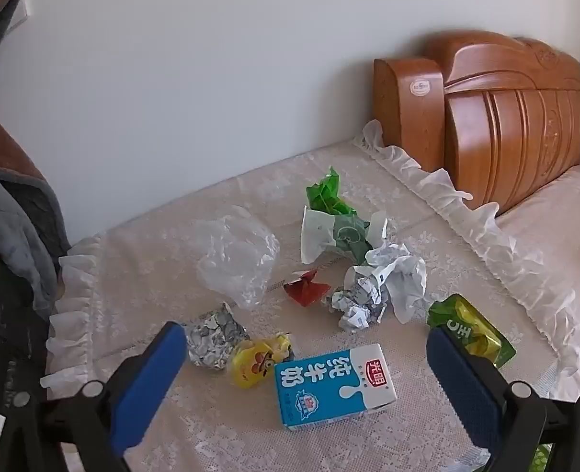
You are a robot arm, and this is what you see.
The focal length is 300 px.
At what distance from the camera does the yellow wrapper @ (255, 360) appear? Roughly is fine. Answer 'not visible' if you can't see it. 282 millimeters.
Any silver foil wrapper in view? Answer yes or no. Yes.
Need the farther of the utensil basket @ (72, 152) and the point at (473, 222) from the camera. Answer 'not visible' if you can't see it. not visible
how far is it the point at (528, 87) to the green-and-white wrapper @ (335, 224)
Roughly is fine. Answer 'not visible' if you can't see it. 835 millimeters.
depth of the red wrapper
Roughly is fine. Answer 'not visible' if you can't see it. 346 millimeters.
